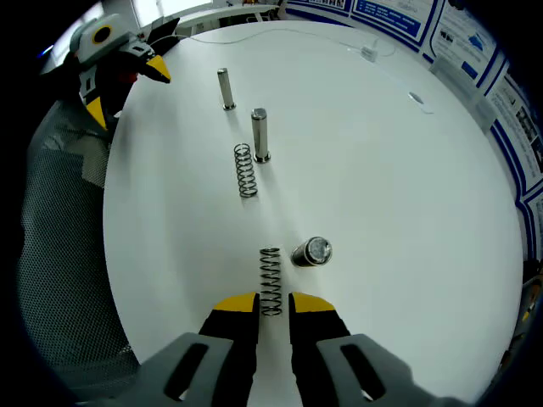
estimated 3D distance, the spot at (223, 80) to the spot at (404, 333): 32.3 cm
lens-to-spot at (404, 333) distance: 10.9 cm
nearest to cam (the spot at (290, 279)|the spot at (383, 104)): the spot at (290, 279)
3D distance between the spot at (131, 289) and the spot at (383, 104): 41.3 cm
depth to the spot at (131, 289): 11.9 cm
